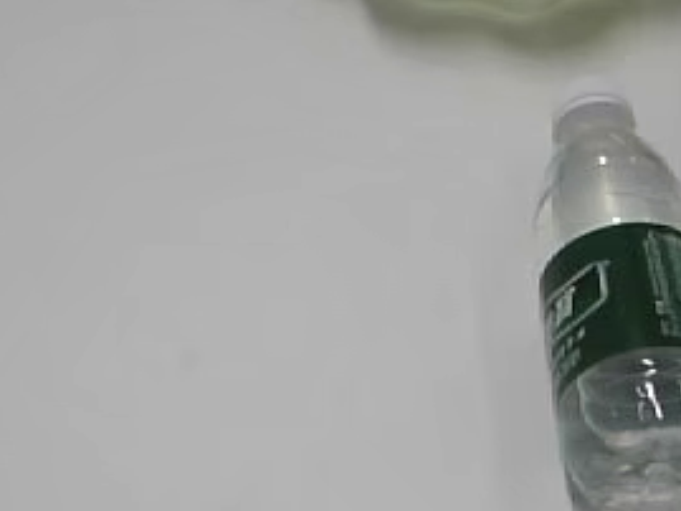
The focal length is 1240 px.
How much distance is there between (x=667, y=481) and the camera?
382 mm

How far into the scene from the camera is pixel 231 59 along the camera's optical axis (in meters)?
0.57

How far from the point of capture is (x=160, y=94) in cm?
55.9

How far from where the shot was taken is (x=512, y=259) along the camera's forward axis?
0.48 metres

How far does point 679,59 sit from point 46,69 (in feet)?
0.93

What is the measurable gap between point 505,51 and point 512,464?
8.75 inches

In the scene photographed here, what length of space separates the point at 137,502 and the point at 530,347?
0.15 m

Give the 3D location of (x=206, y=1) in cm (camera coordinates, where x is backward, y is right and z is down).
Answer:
(-60.5, -6.3, -12.0)

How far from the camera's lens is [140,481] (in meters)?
0.42

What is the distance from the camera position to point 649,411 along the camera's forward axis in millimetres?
366

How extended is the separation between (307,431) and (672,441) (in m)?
0.13

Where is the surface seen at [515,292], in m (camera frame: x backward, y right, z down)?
(-0.466, 0.066, 0.014)

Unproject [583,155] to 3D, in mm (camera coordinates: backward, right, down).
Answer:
(-443, 87, -36)

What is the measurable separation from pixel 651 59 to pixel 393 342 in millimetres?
198

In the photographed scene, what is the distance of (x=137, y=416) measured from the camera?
1.445 feet

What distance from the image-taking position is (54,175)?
20.79 inches

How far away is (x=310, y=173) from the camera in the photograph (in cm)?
51.9
